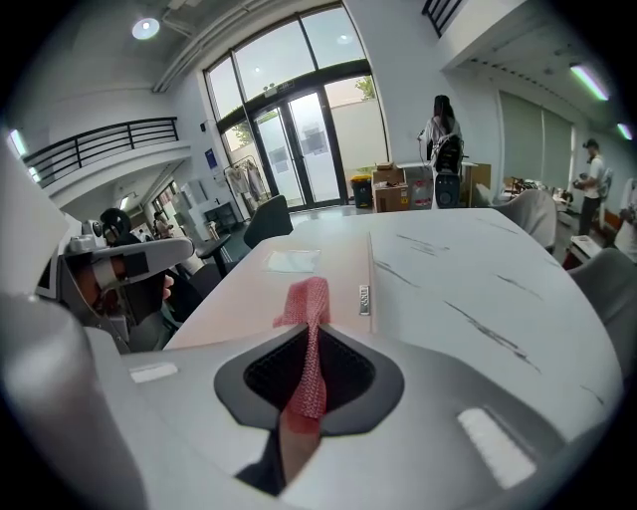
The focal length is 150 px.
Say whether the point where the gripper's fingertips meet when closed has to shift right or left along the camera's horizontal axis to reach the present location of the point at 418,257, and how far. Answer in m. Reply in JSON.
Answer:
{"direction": "right", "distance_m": 0.202}

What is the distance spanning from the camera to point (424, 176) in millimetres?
1730

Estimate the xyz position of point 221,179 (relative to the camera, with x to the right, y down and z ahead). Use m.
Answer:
(-2.237, -1.707, 3.075)

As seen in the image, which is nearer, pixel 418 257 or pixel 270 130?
pixel 418 257

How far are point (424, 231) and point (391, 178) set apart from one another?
2.155 meters

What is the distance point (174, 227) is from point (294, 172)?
4.282 metres

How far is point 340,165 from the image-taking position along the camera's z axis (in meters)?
2.606

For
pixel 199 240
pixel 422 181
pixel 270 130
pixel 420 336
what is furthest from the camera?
pixel 199 240

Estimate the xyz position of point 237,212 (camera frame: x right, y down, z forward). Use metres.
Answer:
(-1.961, -0.974, 3.505)

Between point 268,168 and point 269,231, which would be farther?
point 268,168

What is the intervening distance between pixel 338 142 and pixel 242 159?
2.036 m

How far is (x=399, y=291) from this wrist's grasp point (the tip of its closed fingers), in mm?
171

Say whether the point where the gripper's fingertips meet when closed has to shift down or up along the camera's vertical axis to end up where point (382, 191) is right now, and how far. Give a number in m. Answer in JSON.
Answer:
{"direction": "up", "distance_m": 0.848}

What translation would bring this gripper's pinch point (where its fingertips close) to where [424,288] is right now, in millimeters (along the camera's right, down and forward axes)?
(173, 3, 92)

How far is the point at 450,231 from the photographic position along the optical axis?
282 mm

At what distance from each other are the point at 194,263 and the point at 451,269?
342.6 centimetres

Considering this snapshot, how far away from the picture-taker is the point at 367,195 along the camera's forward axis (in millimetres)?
2488

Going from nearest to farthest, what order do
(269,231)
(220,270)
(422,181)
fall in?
(220,270), (269,231), (422,181)

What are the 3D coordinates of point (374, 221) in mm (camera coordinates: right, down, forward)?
(171, -86, 415)

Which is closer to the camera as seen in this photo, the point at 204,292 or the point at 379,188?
the point at 204,292

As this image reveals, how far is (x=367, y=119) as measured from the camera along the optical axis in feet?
6.648

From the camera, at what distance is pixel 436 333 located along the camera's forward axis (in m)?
0.142

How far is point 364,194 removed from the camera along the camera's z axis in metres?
2.497

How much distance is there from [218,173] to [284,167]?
164.0 centimetres

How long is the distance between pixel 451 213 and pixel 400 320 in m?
0.381

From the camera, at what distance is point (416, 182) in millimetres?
1793

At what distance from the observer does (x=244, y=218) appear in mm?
3593
